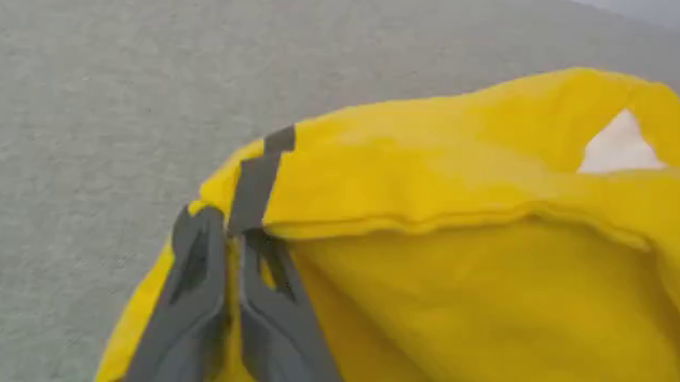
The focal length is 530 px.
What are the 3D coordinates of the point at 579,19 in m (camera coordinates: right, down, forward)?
(0.162, -0.117, 0.387)

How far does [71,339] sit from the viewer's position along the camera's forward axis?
141 millimetres

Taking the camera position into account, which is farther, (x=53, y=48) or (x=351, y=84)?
(x=351, y=84)

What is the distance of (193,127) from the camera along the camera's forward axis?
0.20 metres

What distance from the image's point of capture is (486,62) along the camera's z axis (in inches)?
11.74

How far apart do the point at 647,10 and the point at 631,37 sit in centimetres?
26.3

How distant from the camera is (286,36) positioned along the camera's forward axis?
254 millimetres

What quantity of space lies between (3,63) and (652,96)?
248mm

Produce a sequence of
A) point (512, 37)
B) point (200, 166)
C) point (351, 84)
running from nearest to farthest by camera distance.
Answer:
point (200, 166) → point (351, 84) → point (512, 37)

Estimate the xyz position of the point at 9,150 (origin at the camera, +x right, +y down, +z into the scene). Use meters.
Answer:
(-0.114, -0.014, 0.167)

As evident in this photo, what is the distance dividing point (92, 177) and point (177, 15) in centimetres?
10.2

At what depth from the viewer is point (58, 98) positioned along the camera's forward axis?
186mm

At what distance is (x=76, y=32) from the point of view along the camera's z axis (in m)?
0.21

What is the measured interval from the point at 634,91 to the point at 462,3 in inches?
6.05

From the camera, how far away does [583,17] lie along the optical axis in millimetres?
392

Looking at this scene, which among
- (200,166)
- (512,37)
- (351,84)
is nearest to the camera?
(200,166)

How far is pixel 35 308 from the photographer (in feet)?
0.47

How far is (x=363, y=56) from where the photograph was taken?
0.863 ft

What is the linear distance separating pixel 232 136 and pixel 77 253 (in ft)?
0.24

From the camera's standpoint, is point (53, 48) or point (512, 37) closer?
point (53, 48)

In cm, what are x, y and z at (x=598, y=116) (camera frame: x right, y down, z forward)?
(9.3, -2.8, 20.9)
